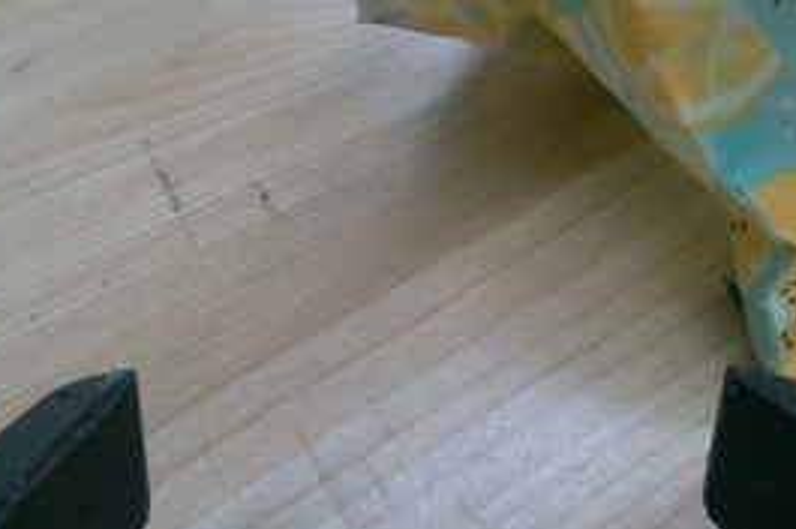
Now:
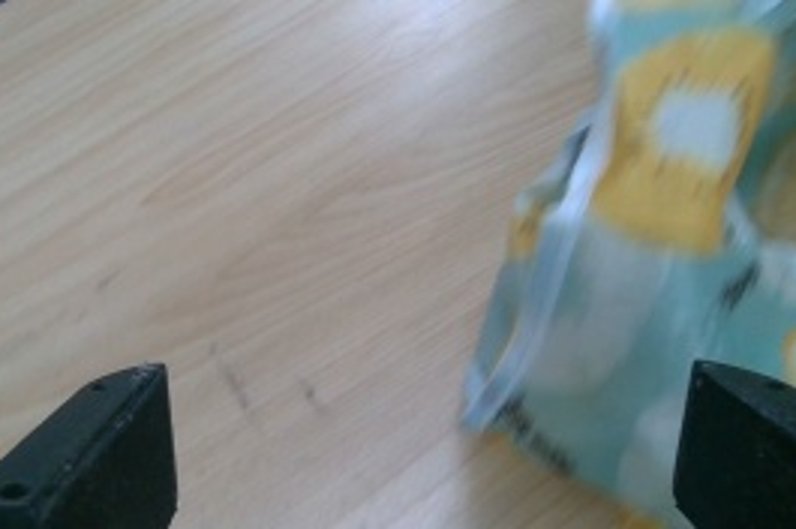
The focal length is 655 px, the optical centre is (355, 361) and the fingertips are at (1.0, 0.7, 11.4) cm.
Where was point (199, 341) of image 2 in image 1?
[130, 133]
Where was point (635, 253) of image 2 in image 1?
out of view
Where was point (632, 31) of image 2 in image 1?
out of view
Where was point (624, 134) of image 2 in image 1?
out of view
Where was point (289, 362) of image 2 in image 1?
[243, 160]
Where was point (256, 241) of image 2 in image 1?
[222, 28]
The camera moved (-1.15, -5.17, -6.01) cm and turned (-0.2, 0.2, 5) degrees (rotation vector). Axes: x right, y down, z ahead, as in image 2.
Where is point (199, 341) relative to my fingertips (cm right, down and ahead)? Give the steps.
Same point in image 1: (130, 133)
Lens distortion: small
Corrected for the turn = (130, 133) rotated by (0.2, -0.2, -5) degrees = (108, 151)
Parallax in y = 151 - 341 = -190 px
Pixels from centre = 151 - 361 = -210 px
Depth = (focal length * move down - pixels from centre * move ahead) / parallax = (655 * (-5.17) - (-210) * (-6.01)) / (-190) = (-3386.35 - 1262.1) / (-190) = -4648.45 / (-190) = 24.5 cm
Right of the camera = (x - centre x) * depth / focal length = (199 - 355) * 24.5 / 655 = -5.8 cm
Down from the camera = (y - centre y) * depth / focal length = (341 - 361) * 24.5 / 655 = -0.7 cm
From the fingertips = (right, down, depth) - fingertips = (-5.8, -0.7, 24.5) - (1.0, 0.7, 11.4) = (-6.8, -1.4, 13.1) cm
Would the fingertips close on that exact spot? no
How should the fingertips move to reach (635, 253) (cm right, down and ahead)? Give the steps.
Same point in image 1: out of view, so can't triangulate
Depth by eye: about 14.7 cm
Right of the camera = (x - centre x) * depth / focal length = (635 - 355) * 14.7 / 655 = 6.3 cm
Down from the camera = (y - centre y) * depth / focal length = (253 - 361) * 14.7 / 655 = -2.4 cm
From the fingertips = (right, down, depth) - fingertips = (6.3, -2.4, 14.7) - (1.0, 0.7, 11.4) = (5.3, -3.1, 3.3) cm
Would the fingertips close on that exact spot? no
